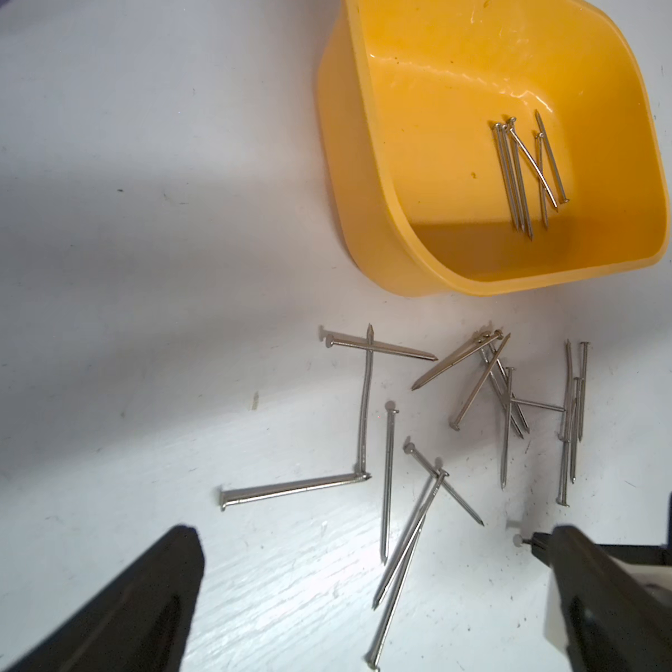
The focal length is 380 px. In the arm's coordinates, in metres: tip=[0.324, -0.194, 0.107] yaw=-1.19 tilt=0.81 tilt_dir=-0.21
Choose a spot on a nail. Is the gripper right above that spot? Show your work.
Nail: pixel (241, 495)
Going straight down, the gripper lands at: (275, 477)
Gap right in the image ≈ -0.015 m
Gap up in the image ≈ -0.006 m
Image right, in the arm's axes = (cos(yaw), sin(yaw)) = (cos(-1.19), sin(-1.19)) = (0.372, -0.928)
Image up, in the arm's axes = (-sin(yaw), cos(yaw)) = (0.928, 0.372)
Move = gap right · image right + gap up · image up = -0.015 · (0.372, -0.928) + (-0.006) · (0.928, 0.372) = (-0.011, 0.012) m
Goal = tip + move = (0.324, -0.194) + (-0.011, 0.012) = (0.313, -0.182) m
Length of the move = √((-0.011)² + 0.012²) = 0.016 m
Lined up (within 0.02 m)? 0.016 < 0.02, so yes
